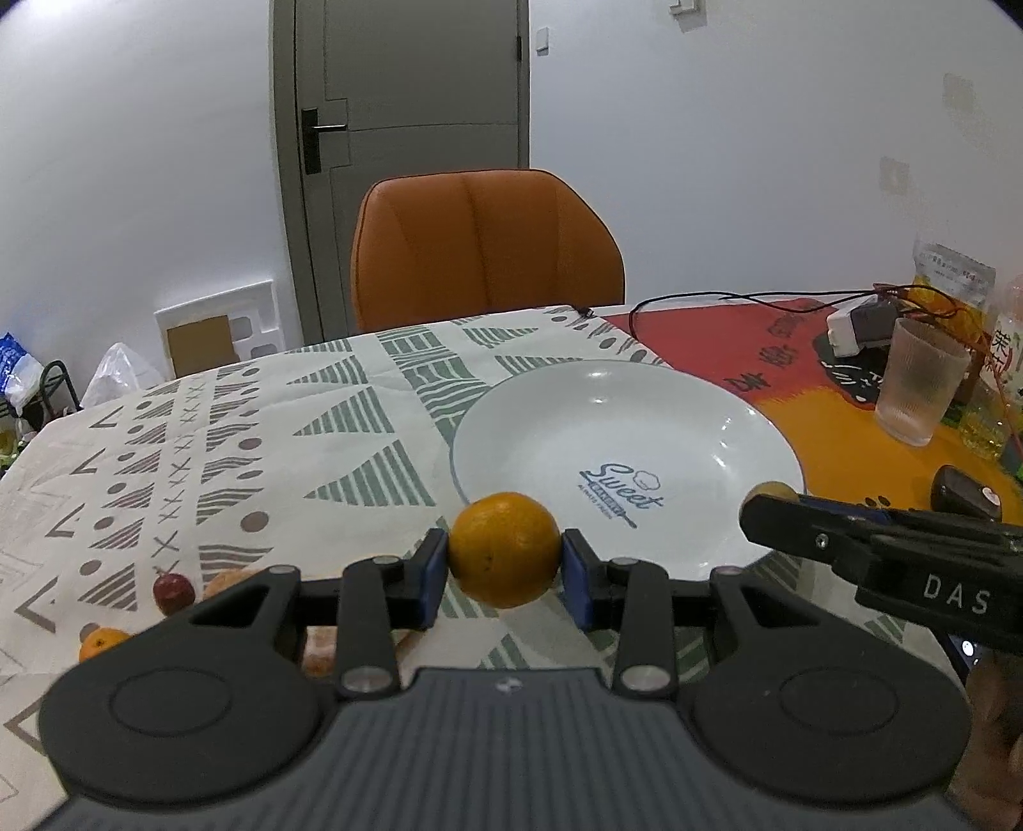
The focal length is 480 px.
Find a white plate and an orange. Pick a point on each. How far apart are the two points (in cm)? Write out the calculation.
White plate: pixel (704, 410), depth ≈ 31.9 cm
Orange: pixel (506, 548), depth ≈ 13.4 cm
Offset in the image plane ≈ 14.8 cm
Depth offset = 31.9 − 13.4 = 18.5 cm
Distance = √(offset in the image plane² + depth offset²) = √(14.8² + 18.5²) = 23.7 cm
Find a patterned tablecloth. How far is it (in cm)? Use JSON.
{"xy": [256, 448], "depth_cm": 32.3}
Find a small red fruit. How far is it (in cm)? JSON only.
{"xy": [173, 590], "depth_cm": 19.4}
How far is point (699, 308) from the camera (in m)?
0.60
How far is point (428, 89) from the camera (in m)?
1.32
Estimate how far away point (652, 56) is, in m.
0.87
